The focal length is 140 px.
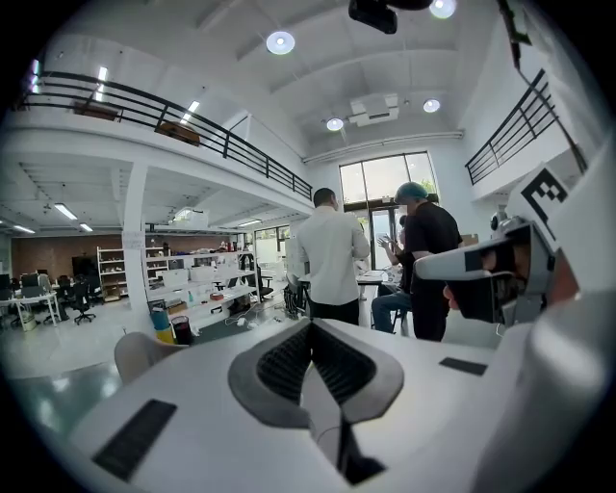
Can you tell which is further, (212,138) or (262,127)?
(262,127)

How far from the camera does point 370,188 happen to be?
16.285 ft

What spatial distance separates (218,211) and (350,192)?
15.880 feet

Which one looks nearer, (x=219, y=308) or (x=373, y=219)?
(x=219, y=308)

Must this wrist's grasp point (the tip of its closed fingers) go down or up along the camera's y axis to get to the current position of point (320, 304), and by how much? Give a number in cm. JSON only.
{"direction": "down", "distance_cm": 37.6}

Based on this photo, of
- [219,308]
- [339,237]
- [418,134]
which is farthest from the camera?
[418,134]

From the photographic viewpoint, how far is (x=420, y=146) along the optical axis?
3840mm

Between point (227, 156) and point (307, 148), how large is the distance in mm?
4167

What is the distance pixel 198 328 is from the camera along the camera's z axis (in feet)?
5.924

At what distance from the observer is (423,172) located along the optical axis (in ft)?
13.313

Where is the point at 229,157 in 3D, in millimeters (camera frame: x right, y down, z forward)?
(-1651, -1881, 2559)

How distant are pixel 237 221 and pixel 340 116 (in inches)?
216.85

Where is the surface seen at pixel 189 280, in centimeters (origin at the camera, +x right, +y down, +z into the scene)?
(-188.5, 53.6, 189.9)

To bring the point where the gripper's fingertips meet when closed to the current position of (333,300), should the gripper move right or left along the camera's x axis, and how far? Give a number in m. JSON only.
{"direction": "right", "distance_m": 0.169}

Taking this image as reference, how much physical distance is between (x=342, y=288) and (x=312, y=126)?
6269 mm

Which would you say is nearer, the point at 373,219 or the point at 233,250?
the point at 233,250

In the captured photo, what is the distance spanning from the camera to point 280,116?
3.938 m

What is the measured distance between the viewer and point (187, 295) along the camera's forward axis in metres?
2.167

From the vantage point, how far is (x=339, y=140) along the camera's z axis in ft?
16.109

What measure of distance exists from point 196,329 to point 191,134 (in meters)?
3.286

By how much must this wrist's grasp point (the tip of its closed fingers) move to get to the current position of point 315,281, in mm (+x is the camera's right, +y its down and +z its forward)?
(44, 209, 965)

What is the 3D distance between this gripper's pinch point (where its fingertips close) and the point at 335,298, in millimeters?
937

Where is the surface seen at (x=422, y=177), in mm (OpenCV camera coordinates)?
(4019, -2452, 4093)

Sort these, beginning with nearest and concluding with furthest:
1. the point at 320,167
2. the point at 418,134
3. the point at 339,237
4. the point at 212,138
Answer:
the point at 339,237 < the point at 212,138 < the point at 418,134 < the point at 320,167

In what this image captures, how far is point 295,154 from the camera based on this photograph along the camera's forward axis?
514.7 cm

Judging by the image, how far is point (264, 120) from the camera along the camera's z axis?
347.7cm

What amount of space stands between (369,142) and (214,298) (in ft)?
20.676
